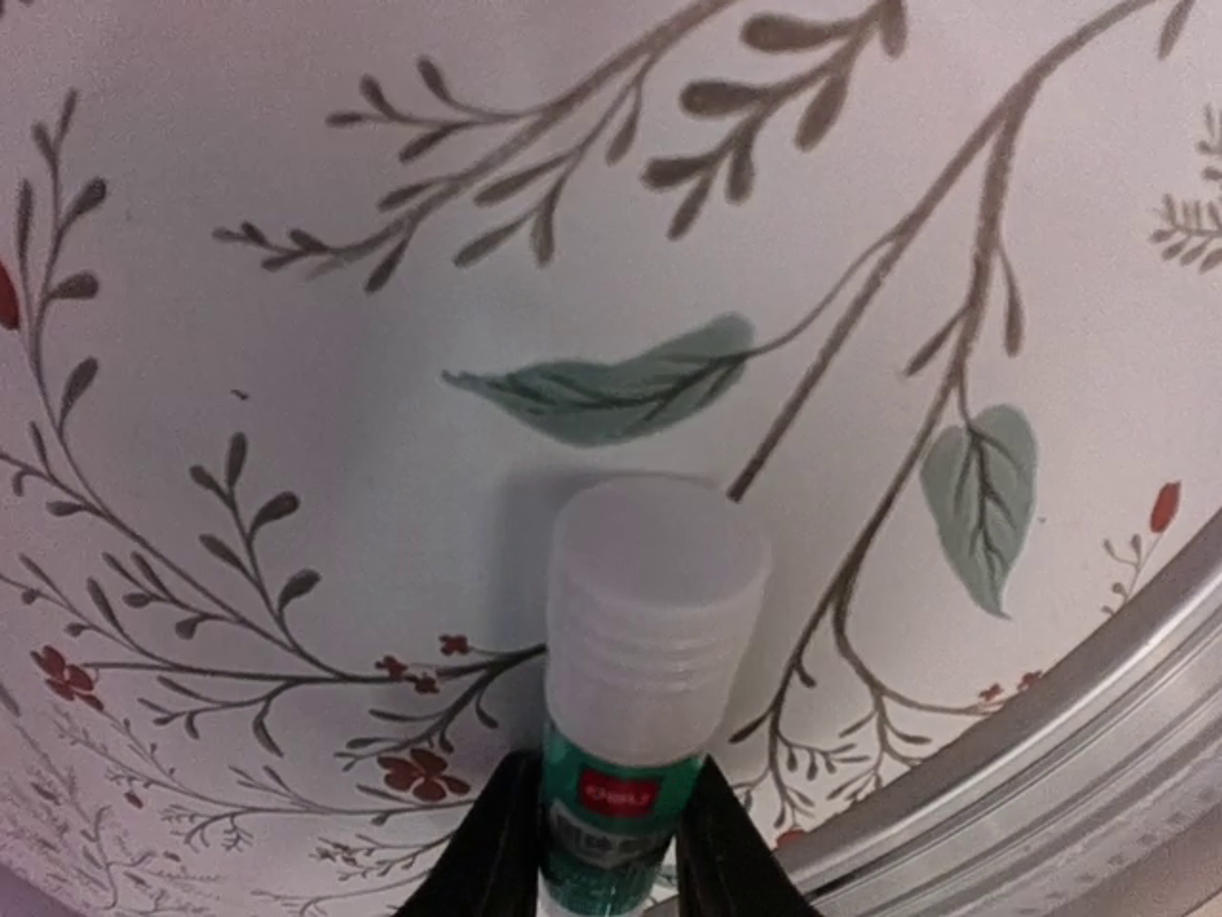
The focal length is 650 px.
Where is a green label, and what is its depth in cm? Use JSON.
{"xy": [613, 816], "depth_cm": 6.7}
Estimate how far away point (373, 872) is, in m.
0.121
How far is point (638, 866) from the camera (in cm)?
7.4
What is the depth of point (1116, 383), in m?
0.058
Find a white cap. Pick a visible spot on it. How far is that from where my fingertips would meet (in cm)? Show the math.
Where the fingertips would meet: at (607, 778), depth ≈ 9.4 cm
White cap: at (659, 562), depth ≈ 5.5 cm
Forward = object depth - fingertip depth = 5.5 - 9.4 = -3.9 cm
Right of the fingertips ≈ 0.4 cm
Down from the fingertips ≈ -4.2 cm
Total distance = √(forward² + right² + down²) = √((-3.9)² + 0.4² + (-4.2)²) = 5.7 cm
